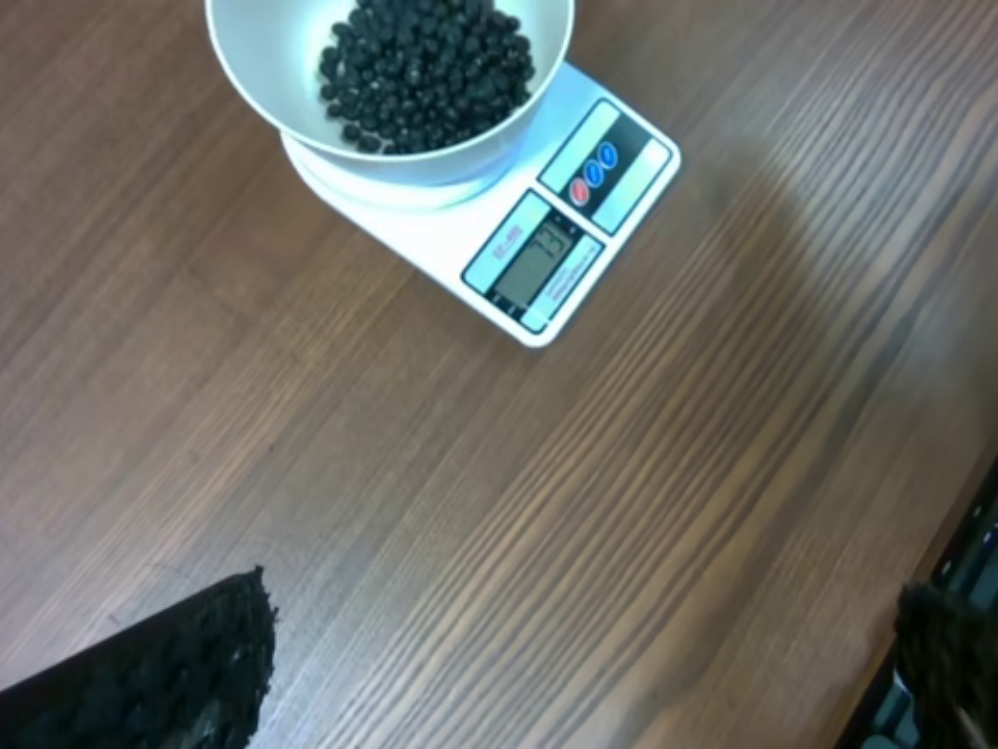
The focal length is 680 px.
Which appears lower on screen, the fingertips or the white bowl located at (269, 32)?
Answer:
the fingertips
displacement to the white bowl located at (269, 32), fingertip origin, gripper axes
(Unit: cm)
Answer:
left by 16.6, up by 8.0, forward by 30.6
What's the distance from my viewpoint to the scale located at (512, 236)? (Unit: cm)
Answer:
37.9
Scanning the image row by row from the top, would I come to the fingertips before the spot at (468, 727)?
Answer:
yes
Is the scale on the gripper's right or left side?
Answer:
left
